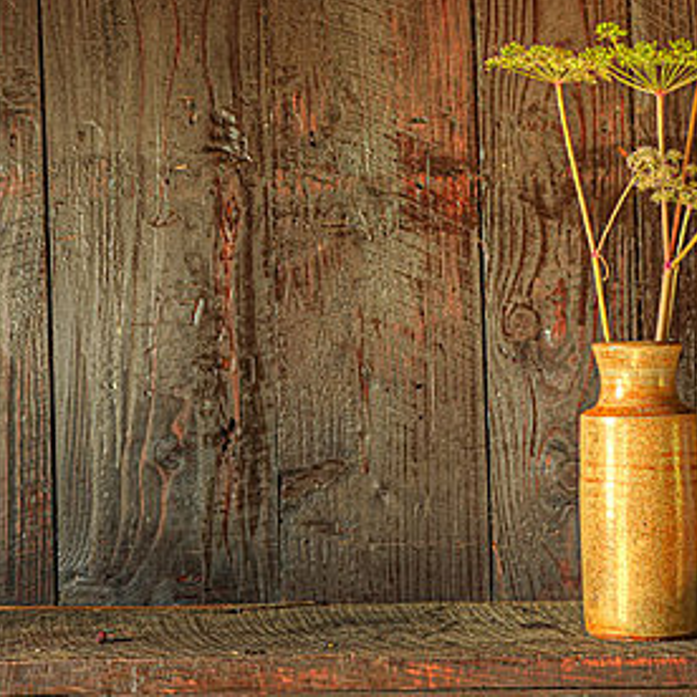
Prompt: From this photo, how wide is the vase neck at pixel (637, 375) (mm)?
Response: 47

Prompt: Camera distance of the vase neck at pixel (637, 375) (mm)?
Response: 1180

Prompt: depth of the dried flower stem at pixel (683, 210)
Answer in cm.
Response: 130.5

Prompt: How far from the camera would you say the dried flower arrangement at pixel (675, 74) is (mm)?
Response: 1220

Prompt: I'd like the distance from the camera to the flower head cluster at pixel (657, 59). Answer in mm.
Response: 1182

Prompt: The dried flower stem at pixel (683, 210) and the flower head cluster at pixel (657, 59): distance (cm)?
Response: 15.5

